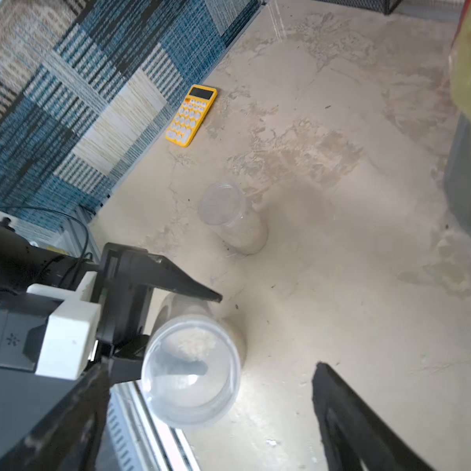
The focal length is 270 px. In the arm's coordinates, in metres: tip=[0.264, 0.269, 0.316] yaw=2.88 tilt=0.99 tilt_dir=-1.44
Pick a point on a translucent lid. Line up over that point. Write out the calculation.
Translucent lid: pixel (190, 364)
Where the gripper would land: (335, 368)
Error right in the image ≈ -0.037 m
Error up in the image ≈ 0.006 m
Image right, in the arm's axes = (cos(yaw), sin(yaw)) = (cos(2.88), sin(2.88)) = (-0.966, 0.259)
Image up, in the arm's axes = (-sin(yaw), cos(yaw)) = (-0.259, -0.966)
Move = error right · image right + error up · image up = -0.037 · (-0.966, 0.259) + 0.006 · (-0.259, -0.966) = (0.034, -0.015) m
Target = tip + move = (0.264, 0.269) + (0.034, -0.015) = (0.298, 0.254) m
Distance to move = √(0.034² + (-0.015)²) = 0.037 m
Lined up before moving (within 0.02 m)? 0.037 ≥ 0.02, so no
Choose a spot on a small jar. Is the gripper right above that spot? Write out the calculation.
Small jar: pixel (227, 213)
Where the gripper would land: (335, 368)
Error right in the image ≈ -0.084 m
Error up in the image ≈ 0.170 m
Image right, in the arm's axes = (cos(yaw), sin(yaw)) = (cos(2.88), sin(2.88)) = (-0.966, 0.259)
Image up, in the arm's axes = (-sin(yaw), cos(yaw)) = (-0.259, -0.966)
Move = error right · image right + error up · image up = -0.084 · (-0.966, 0.259) + 0.170 · (-0.259, -0.966) = (0.037, -0.186) m
Target = tip + move = (0.264, 0.269) + (0.037, -0.186) = (0.301, 0.083) m
Distance to move = √(0.037² + (-0.186)²) = 0.190 m
Lined up (within 0.02 m)? 0.190 ≥ 0.02, so no
